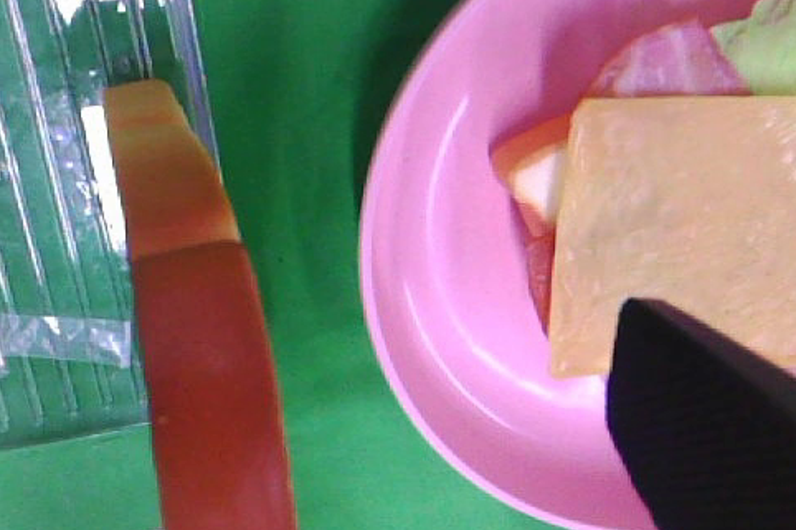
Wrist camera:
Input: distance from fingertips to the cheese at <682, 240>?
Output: 152 mm
